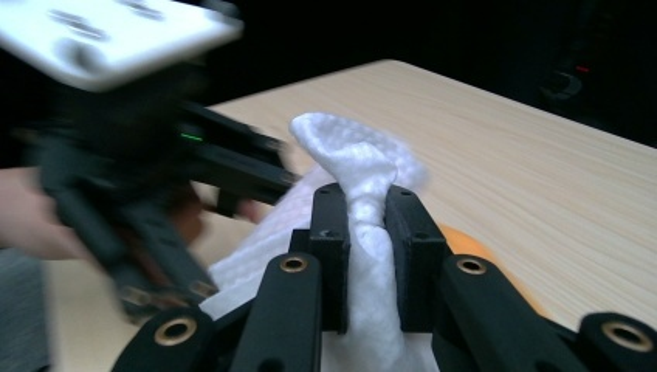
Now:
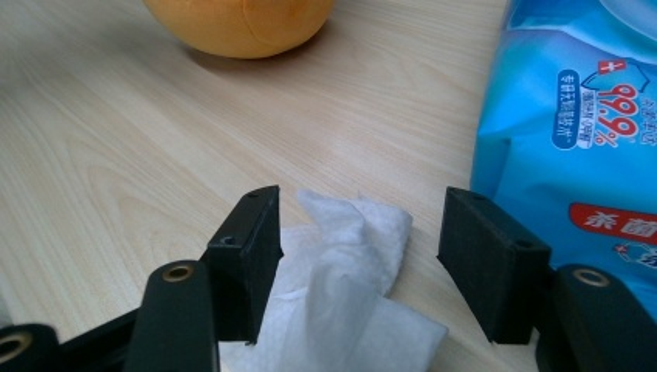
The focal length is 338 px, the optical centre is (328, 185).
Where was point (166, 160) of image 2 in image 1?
out of view
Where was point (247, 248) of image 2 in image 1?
on the gripper
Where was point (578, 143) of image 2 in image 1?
out of view
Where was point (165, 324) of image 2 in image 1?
on the gripper
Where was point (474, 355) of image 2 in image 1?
out of view
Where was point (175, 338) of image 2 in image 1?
on the gripper
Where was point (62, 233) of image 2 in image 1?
out of view
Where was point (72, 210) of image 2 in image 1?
out of view
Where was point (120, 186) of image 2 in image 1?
out of view
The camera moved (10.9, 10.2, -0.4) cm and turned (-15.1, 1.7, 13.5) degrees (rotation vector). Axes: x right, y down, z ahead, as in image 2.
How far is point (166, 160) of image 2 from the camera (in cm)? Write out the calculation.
In image 1: out of view, so can't triangulate
Depth by eye ≈ 20.4 cm
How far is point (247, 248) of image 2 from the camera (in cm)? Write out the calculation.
In image 1: it moves with the camera, so can't triangulate
Depth by eye ≈ 7.1 cm
